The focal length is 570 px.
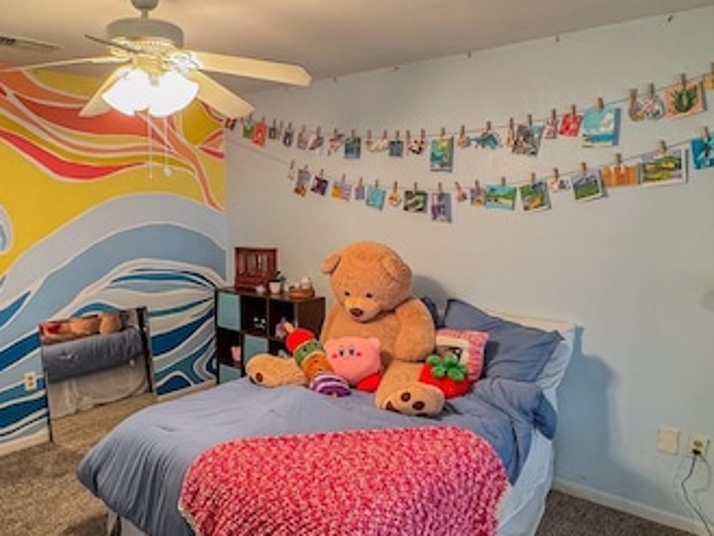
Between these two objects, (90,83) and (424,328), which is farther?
(90,83)

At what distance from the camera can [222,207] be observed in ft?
14.2

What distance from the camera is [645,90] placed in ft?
8.95

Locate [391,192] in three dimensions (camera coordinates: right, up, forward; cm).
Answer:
(17, 44, 347)

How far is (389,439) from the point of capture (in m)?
2.16

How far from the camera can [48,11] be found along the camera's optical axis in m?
2.15

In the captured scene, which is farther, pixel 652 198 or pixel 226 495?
pixel 652 198

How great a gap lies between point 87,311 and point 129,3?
6.97ft

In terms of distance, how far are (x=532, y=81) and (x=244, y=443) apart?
2199 mm

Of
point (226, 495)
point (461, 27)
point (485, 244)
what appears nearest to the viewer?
point (226, 495)

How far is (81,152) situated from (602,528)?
3481mm

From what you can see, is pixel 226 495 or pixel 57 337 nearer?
pixel 226 495

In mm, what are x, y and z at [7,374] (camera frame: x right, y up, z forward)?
(-2090, -634, 3103)

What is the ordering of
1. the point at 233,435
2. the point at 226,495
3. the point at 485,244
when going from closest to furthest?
the point at 226,495 → the point at 233,435 → the point at 485,244

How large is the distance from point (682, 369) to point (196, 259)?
3.04 meters

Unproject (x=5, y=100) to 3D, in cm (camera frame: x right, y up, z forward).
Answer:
(-200, 95, 301)

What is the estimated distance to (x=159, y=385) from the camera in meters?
3.97

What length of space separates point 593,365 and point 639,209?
2.48 ft

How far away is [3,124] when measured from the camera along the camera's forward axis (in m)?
3.00

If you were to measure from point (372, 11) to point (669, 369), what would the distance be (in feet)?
6.64

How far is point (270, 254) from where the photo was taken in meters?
3.96

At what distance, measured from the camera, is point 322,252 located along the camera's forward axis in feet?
12.6

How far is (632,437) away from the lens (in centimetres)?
288
